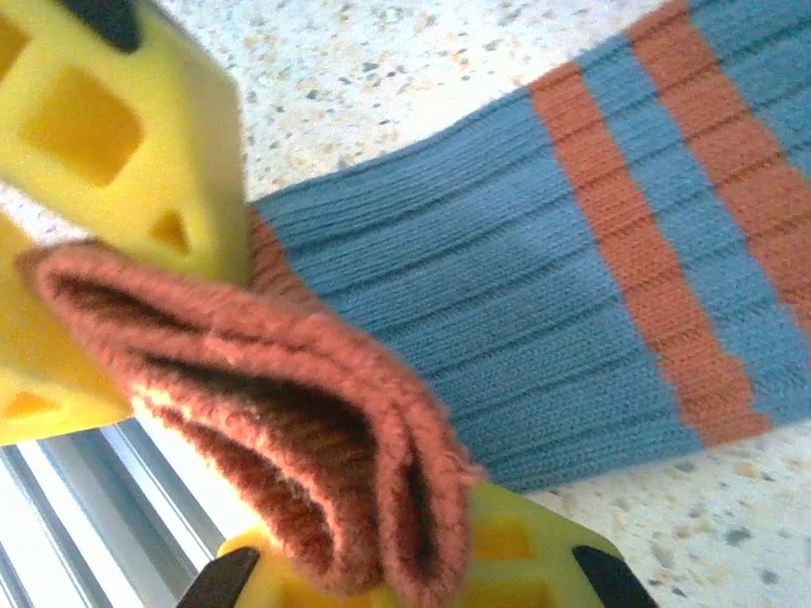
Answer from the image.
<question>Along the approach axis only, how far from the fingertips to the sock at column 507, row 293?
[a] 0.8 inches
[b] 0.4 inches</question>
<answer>[a]</answer>
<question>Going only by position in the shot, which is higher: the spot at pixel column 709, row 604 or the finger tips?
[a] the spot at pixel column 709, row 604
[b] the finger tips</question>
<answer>[b]</answer>
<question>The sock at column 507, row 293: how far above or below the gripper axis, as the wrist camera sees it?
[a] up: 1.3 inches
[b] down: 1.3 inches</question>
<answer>[a]</answer>
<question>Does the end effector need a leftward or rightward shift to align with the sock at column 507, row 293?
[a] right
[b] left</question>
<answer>[a]</answer>
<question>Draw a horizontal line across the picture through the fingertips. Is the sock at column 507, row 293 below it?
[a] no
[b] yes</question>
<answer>[a]</answer>
